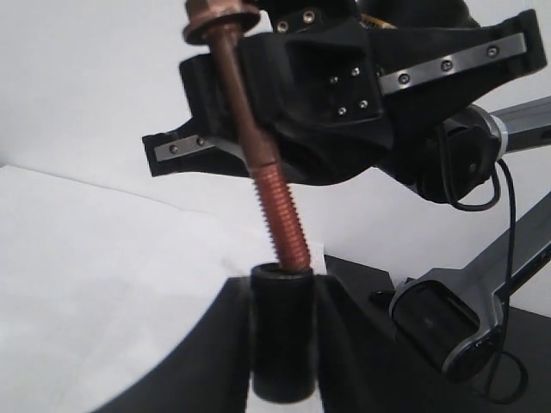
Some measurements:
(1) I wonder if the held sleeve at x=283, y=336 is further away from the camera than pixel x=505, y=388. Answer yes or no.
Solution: No
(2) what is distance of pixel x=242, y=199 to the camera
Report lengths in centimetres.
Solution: 78.1 centimetres
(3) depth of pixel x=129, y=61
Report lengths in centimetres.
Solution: 69.0 centimetres
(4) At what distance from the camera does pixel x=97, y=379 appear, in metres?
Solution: 0.438 metres
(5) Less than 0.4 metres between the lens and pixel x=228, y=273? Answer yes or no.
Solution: No
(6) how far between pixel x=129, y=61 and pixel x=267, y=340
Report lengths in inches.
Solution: 26.6 inches
